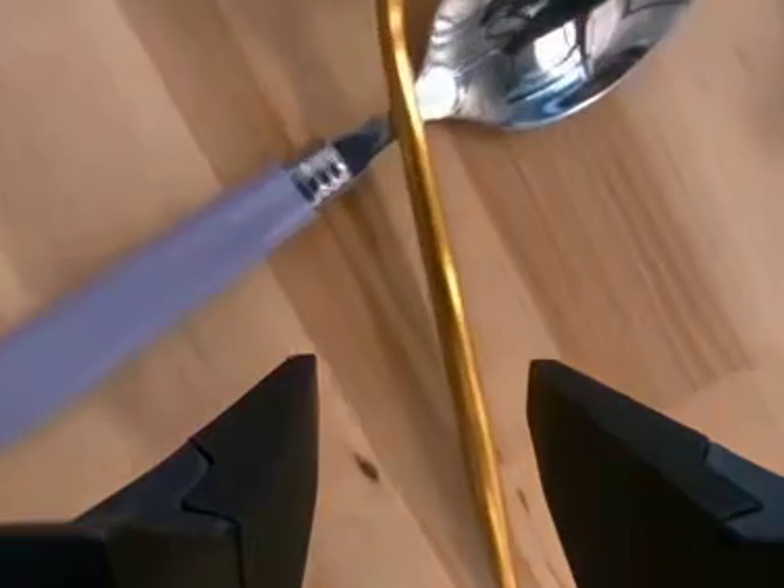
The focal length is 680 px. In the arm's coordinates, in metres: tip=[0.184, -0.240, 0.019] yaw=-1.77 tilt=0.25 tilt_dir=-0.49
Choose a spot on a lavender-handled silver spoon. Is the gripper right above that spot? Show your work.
Lavender-handled silver spoon: at (321, 185)
Where the gripper would land: (415, 341)
Error right in the image: about -0.020 m
Error up in the image: about 0.032 m
Image right, in the arm's axes = (cos(yaw), sin(yaw)) = (cos(-1.77), sin(-1.77)) = (-0.198, -0.980)
Image up, in the arm's axes = (-sin(yaw), cos(yaw)) = (0.980, -0.198)
Move = error right * image right + error up * image up = -0.020 * (-0.198, -0.980) + 0.032 * (0.980, -0.198) = (0.035, 0.013) m
New position = tip + move = (0.184, -0.240) + (0.035, 0.013) = (0.219, -0.227) m
Length of the move = sqrt(0.035^2 + 0.013^2) = 0.037 m
Lined up (within 0.02 m)? 0.037 >= 0.02, so no
